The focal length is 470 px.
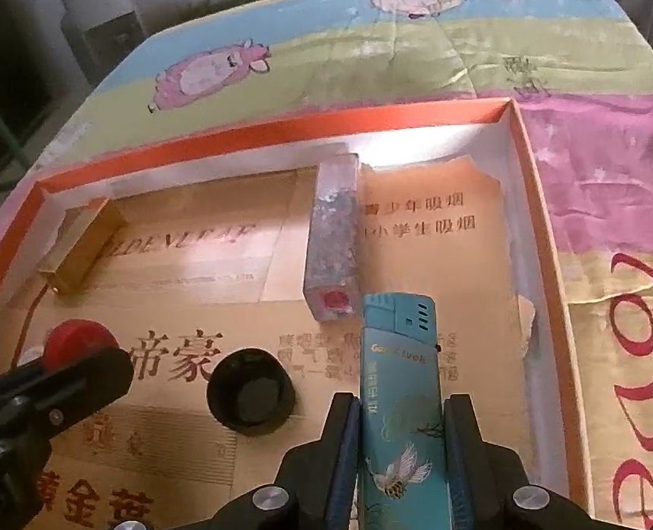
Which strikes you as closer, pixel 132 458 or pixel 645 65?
pixel 132 458

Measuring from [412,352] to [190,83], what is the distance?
1.109 feet

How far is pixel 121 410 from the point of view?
181mm

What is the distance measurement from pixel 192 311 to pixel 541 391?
0.145 meters

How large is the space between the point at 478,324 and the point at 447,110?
10.3 cm

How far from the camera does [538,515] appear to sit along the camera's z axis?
67mm

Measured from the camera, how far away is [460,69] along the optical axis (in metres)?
0.285

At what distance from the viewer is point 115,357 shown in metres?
0.150

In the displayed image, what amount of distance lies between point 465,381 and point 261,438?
7.5 centimetres

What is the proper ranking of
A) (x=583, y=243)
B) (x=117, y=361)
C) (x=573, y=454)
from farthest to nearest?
1. (x=583, y=243)
2. (x=117, y=361)
3. (x=573, y=454)

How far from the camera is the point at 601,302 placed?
15.9 centimetres

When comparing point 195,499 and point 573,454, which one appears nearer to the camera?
point 573,454

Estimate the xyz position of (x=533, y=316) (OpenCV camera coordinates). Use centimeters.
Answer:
(7.3, 1.8, 15.6)

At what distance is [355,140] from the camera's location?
8.84 inches

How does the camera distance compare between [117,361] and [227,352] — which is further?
[227,352]

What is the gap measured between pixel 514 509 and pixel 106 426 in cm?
17.0

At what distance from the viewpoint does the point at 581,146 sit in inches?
8.42

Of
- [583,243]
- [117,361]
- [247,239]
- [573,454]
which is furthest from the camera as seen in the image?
[247,239]

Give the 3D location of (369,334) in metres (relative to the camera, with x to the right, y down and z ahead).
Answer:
(0.012, 0.020, 0.134)

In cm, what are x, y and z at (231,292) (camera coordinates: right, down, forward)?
(-4.2, 1.1, 20.3)

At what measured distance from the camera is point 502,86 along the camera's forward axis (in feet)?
0.864

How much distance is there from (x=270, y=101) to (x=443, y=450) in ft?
0.877

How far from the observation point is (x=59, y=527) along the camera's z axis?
157 millimetres
